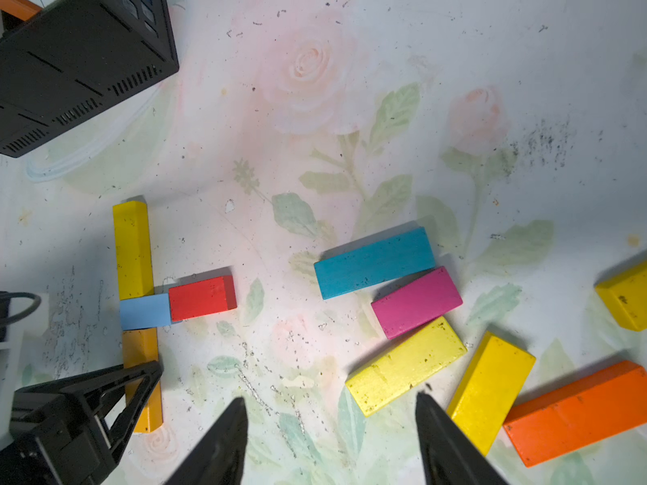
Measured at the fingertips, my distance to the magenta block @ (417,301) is 5 in.
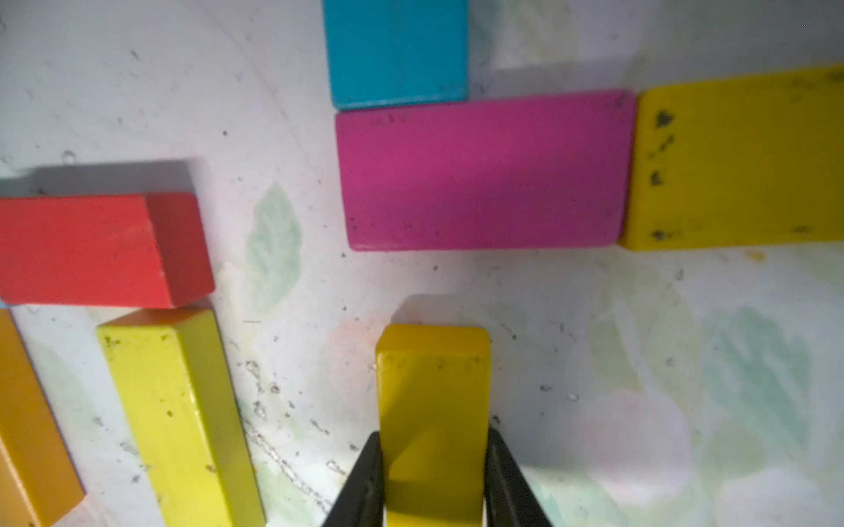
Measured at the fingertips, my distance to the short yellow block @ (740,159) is 4 in.
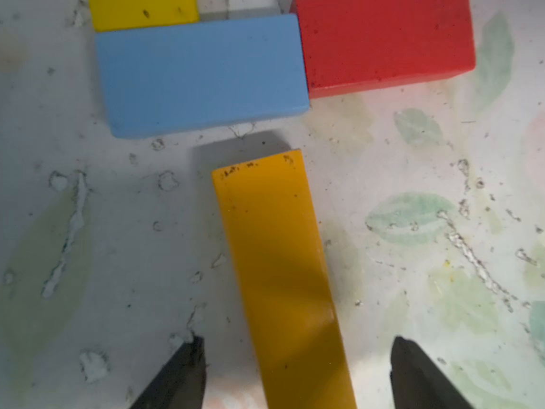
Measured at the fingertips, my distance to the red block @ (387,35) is 4 in.
